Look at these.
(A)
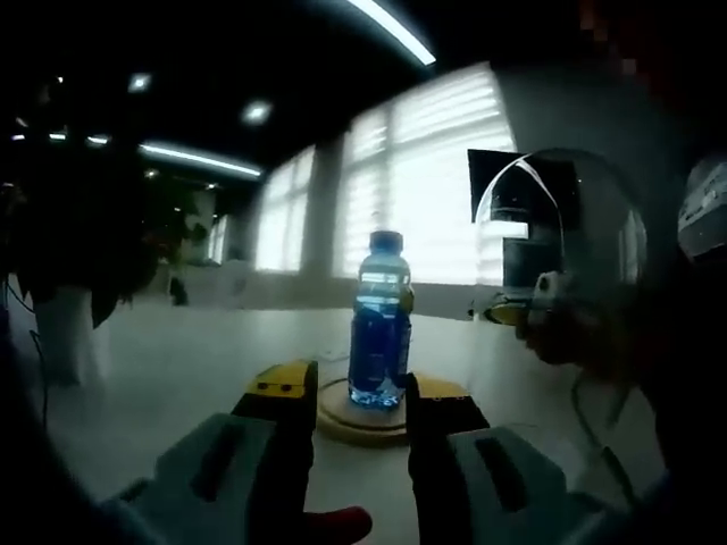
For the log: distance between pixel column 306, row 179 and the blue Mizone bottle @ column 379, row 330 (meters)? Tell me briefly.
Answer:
Roughly 3.18 m.
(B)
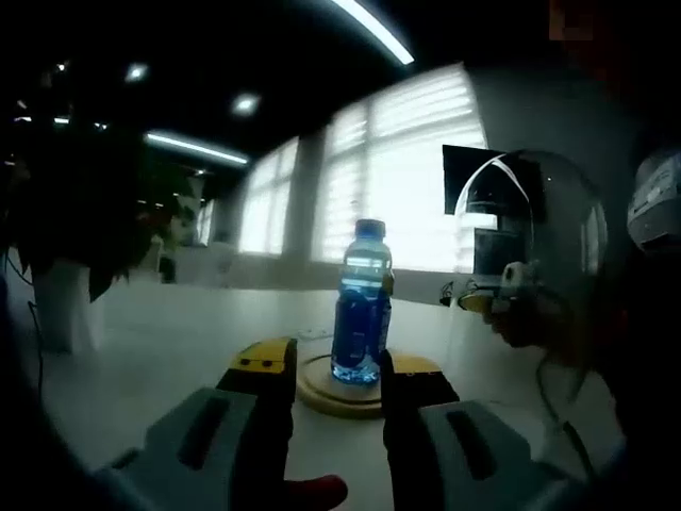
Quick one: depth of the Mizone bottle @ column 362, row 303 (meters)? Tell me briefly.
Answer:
0.26 m.
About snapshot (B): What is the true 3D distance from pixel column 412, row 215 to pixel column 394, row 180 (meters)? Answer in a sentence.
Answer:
I'd say 0.38 m.
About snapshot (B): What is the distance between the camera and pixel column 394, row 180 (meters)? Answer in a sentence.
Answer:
It's about 1.84 m away.
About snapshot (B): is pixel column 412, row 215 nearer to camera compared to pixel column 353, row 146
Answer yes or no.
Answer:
yes
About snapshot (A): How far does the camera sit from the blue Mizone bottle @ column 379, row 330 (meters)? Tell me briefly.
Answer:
Around 0.25 m.
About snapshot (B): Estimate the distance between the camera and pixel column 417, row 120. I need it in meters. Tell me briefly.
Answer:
Roughly 1.74 m.
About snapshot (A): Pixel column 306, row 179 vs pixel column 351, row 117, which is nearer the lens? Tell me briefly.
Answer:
Pixel column 351, row 117, by the look of it.
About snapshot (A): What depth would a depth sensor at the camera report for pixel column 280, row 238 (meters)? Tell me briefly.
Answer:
Depth: 3.29 m.
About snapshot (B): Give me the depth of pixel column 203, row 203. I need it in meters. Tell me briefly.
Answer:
4.72 m from the camera.
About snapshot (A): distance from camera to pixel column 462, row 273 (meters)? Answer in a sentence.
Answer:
I'd estimate 1.50 m.
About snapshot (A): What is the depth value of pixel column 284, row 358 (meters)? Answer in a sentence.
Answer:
The camera is 0.43 m from pixel column 284, row 358.
